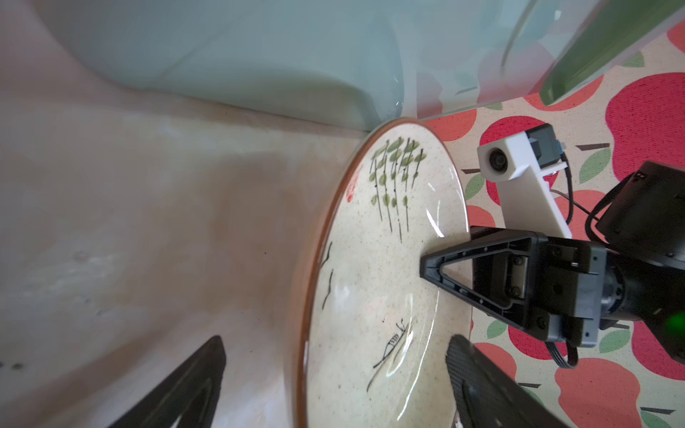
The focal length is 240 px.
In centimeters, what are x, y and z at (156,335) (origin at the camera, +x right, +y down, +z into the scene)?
(-7.7, 5.0, 10.2)

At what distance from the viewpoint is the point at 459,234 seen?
18.6 cm

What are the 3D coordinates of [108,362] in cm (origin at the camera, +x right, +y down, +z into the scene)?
(-8.5, 5.3, 8.8)

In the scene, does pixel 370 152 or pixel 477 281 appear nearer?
pixel 370 152

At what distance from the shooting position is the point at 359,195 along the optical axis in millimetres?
122

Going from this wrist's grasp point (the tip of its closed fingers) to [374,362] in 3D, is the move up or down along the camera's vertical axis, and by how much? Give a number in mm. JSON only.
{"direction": "down", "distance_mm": 30}

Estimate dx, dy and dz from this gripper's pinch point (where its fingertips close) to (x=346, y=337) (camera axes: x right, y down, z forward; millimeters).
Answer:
(5, 8, 24)

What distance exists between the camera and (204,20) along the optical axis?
0.070 metres

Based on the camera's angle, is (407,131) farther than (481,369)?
Yes

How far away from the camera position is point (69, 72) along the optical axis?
8.8 centimetres

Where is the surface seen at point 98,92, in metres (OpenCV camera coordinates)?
(-0.094, -0.043, 0.094)

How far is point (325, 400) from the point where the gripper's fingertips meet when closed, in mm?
27

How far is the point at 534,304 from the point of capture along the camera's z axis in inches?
6.61

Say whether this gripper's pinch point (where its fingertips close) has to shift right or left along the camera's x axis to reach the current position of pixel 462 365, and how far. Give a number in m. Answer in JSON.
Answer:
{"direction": "right", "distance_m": 0.045}

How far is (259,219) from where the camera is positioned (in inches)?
6.03

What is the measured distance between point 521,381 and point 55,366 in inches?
32.84

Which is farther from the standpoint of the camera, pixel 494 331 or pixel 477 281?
pixel 494 331

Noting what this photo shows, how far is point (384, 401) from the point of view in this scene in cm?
14.0

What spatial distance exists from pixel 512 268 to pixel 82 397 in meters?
0.239

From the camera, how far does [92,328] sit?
8.6cm

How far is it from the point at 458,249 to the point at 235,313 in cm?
15.5

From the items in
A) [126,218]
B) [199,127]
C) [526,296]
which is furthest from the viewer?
[526,296]

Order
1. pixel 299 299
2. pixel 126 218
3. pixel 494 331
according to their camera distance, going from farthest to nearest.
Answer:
pixel 494 331 > pixel 126 218 > pixel 299 299

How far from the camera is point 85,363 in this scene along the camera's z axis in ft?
0.275

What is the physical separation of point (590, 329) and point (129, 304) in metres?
0.253

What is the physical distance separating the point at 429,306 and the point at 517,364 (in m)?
0.626

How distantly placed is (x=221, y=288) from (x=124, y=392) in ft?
0.159
